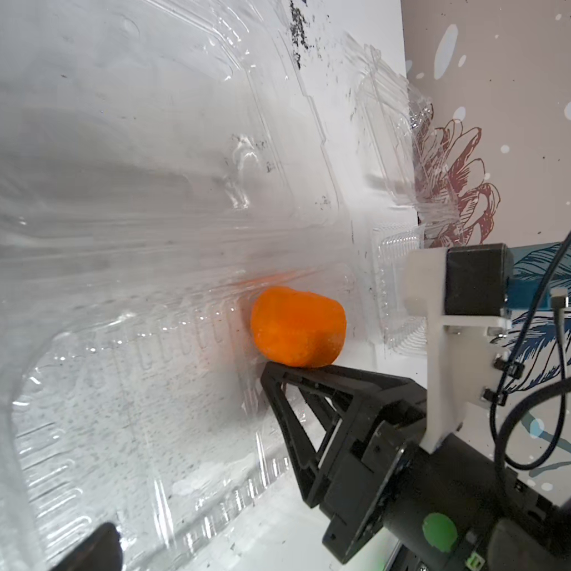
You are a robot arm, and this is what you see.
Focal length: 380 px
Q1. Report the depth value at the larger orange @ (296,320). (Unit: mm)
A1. roughly 218 mm

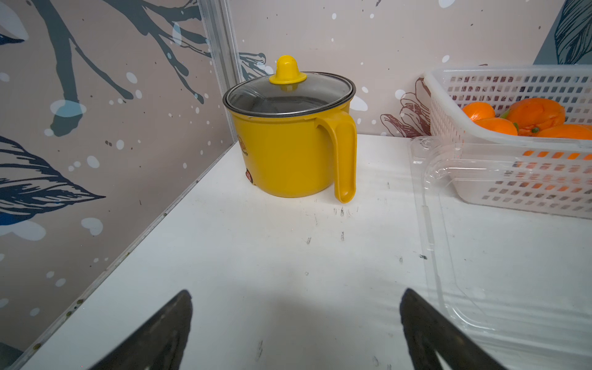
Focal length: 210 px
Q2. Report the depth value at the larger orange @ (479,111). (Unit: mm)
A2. roughly 323 mm

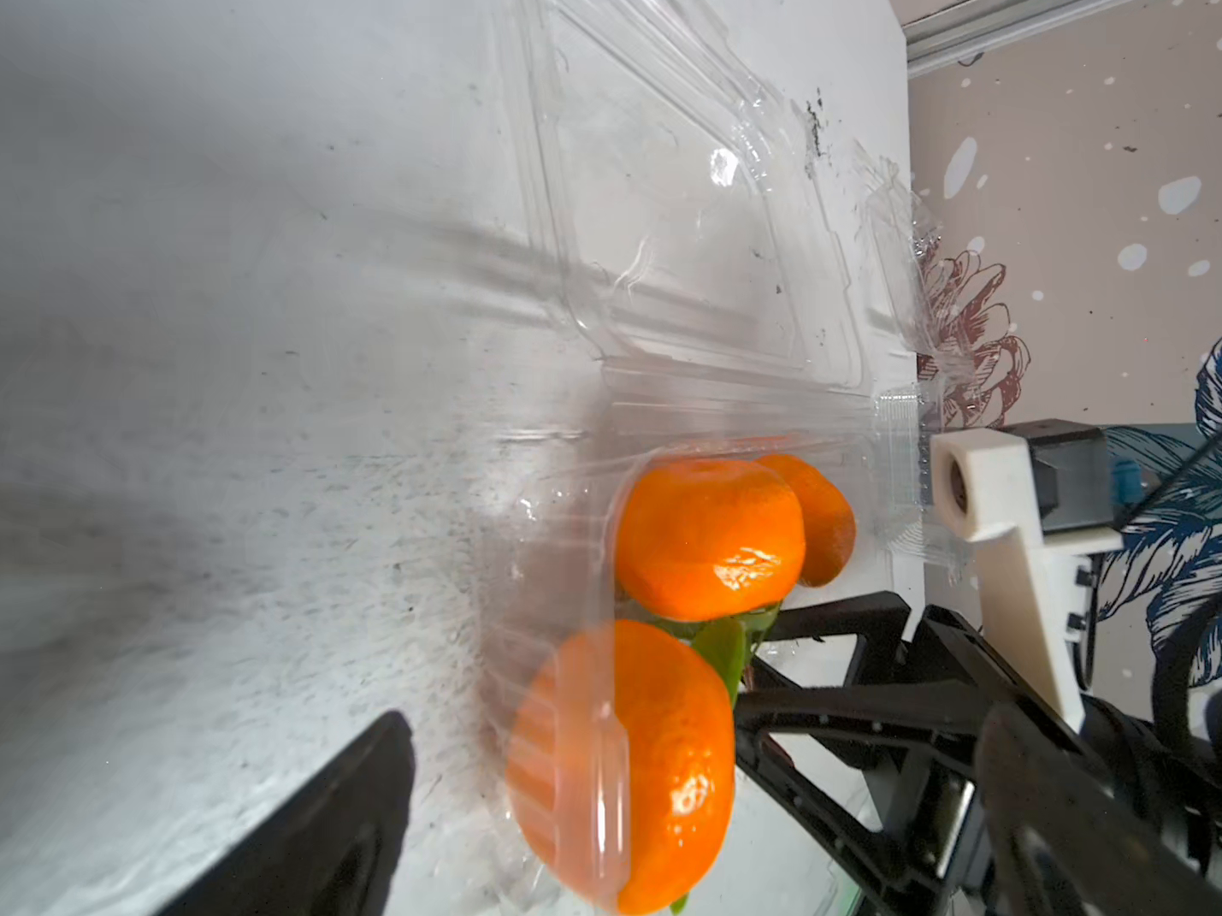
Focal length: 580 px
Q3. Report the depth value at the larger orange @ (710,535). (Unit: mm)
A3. roughly 167 mm

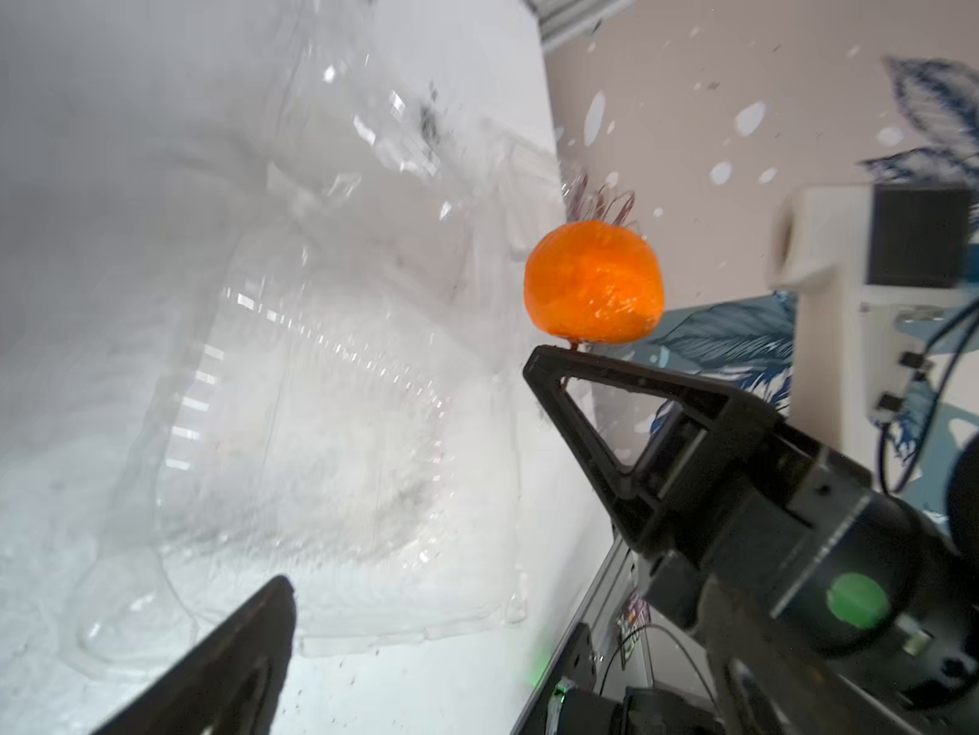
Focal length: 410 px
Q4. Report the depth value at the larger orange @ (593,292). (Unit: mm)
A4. roughly 149 mm

